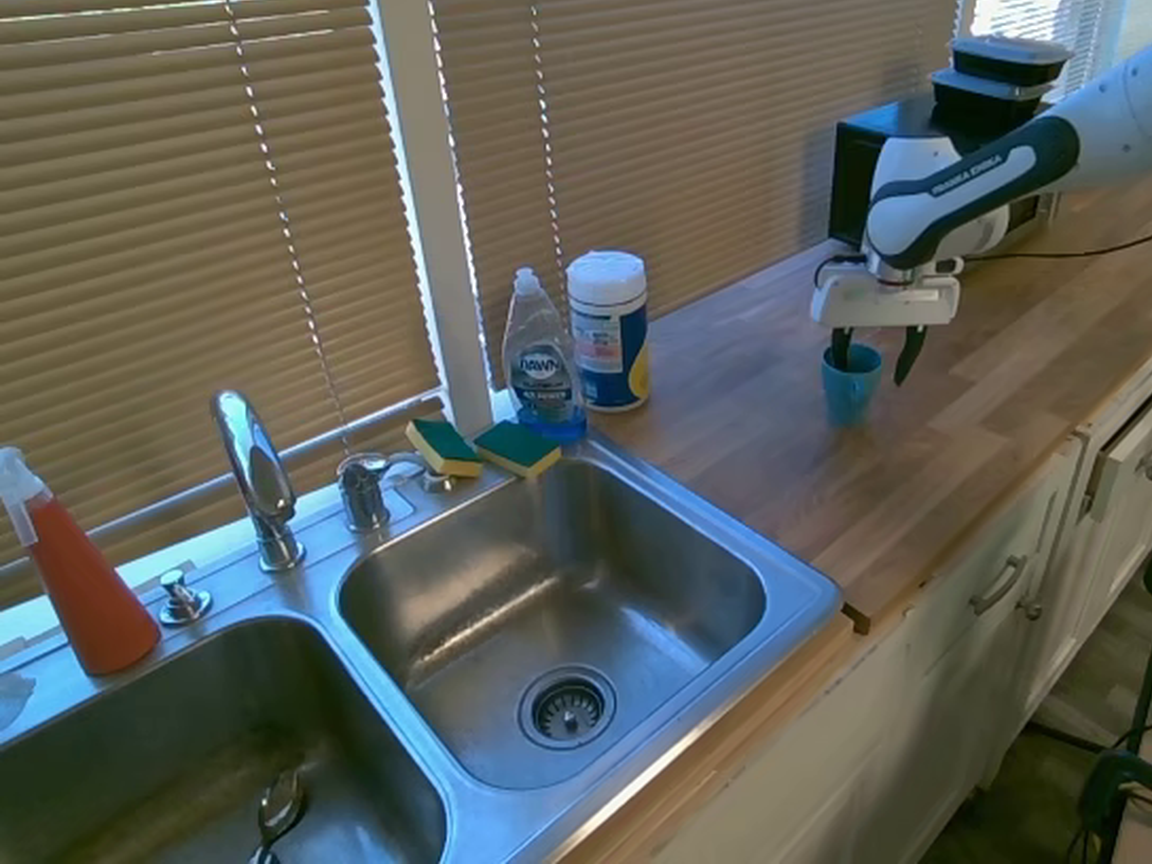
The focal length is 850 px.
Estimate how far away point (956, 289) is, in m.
1.11
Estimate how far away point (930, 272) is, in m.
1.08
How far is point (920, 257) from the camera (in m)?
0.92
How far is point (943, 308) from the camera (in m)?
1.13
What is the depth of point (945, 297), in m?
1.12
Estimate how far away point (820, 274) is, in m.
1.09
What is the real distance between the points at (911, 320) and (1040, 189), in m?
0.34
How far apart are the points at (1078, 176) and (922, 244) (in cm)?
16.8
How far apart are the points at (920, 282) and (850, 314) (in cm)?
9.8
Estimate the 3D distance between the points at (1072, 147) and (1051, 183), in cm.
3.8
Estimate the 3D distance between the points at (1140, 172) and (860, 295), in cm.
37.8
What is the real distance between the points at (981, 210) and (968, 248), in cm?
12.0
